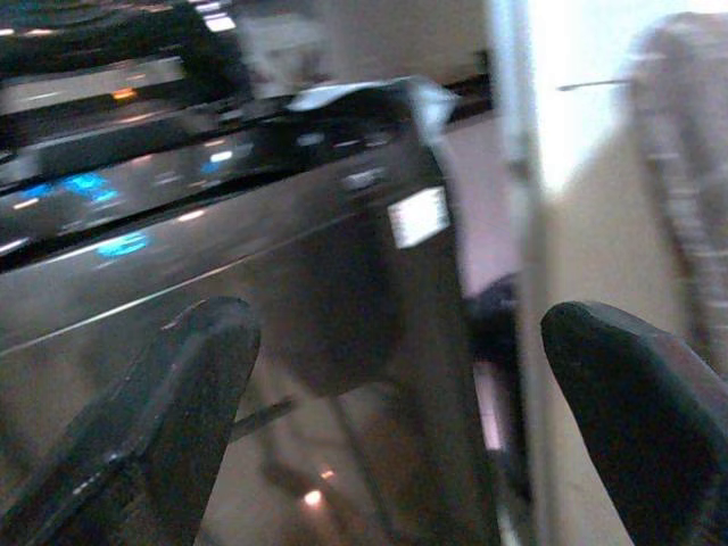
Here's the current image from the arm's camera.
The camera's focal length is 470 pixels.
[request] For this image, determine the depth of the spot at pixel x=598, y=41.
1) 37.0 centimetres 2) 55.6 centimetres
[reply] 1
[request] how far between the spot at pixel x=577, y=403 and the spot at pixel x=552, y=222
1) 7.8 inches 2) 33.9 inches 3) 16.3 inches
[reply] 3
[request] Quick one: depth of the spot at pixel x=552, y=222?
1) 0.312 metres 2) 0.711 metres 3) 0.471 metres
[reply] 3
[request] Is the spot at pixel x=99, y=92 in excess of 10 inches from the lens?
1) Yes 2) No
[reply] 1
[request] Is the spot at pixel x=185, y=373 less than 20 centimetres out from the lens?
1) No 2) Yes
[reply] 2
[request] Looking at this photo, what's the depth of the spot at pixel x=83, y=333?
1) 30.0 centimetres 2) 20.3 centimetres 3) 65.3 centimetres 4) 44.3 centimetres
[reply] 1
